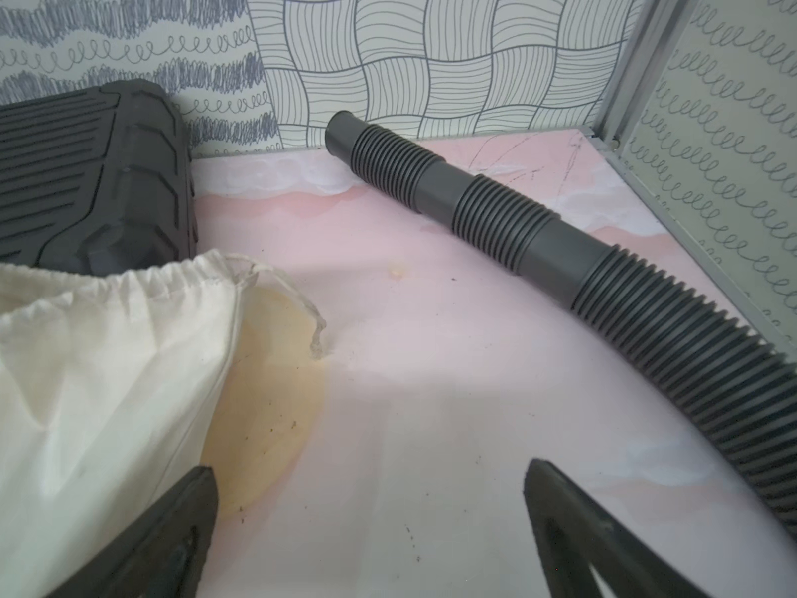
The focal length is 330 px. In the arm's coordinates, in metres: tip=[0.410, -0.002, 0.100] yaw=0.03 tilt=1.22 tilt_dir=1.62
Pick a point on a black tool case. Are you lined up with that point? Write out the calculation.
Black tool case: pixel (55, 183)
Spot straight below the gripper: (378, 539)
Offset right in the picture ≈ -0.203 m
Offset up in the picture ≈ 0.165 m
Picture right, in the arm's axes = (cos(yaw), sin(yaw)) = (cos(0.03), sin(0.03)) = (1.000, 0.030)
Picture up, in the arm's axes = (-sin(yaw), cos(yaw)) = (-0.030, 1.000)
Move = offset right × picture right + offset up × picture up = -0.203 × (1.000, 0.030) + 0.165 × (-0.030, 1.000) = (-0.208, 0.159) m
Goal = tip + move = (0.410, -0.002) + (-0.208, 0.159) = (0.202, 0.157) m
Distance to move = √((-0.208)² + 0.159²) = 0.262 m
Lined up (within 0.02 m)? 0.262 ≥ 0.02, so no
